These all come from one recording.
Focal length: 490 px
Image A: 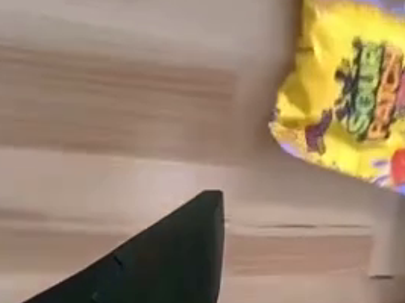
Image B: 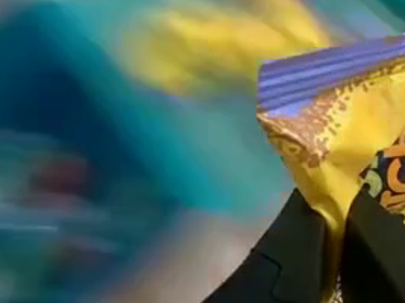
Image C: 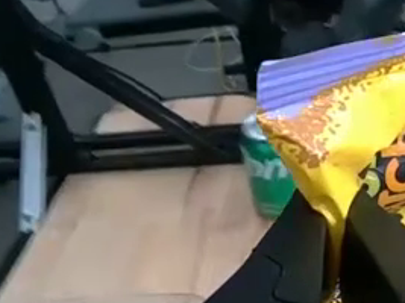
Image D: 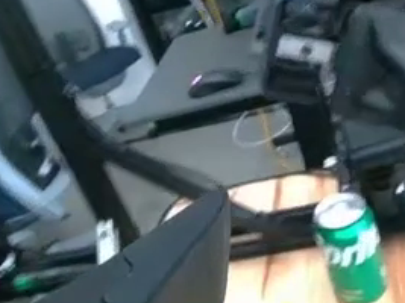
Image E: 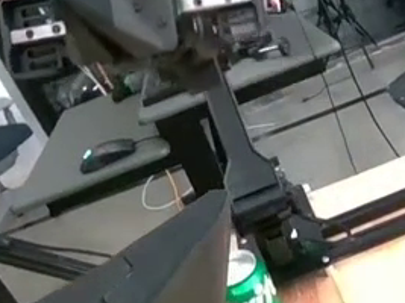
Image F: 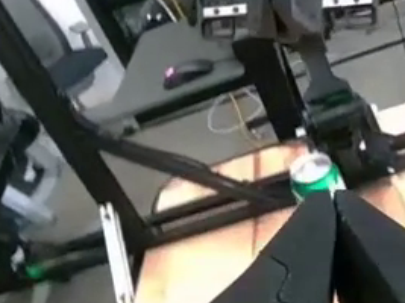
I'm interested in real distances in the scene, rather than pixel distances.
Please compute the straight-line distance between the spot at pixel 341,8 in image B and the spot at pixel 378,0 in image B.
The distance is about 0.025 m.

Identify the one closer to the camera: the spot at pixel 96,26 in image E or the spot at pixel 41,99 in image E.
The spot at pixel 96,26 in image E, by the look of it.

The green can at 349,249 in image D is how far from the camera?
Roughly 0.505 m from the viewpoint.

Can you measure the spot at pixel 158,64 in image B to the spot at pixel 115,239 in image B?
roughly 0.119 m

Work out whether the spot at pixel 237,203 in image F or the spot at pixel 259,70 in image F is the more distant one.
It would be the spot at pixel 259,70 in image F.

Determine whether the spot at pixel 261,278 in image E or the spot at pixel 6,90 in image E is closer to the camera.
The spot at pixel 261,278 in image E, by the look of it.

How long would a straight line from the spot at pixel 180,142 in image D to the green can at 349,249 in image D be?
It's about 2.674 m.

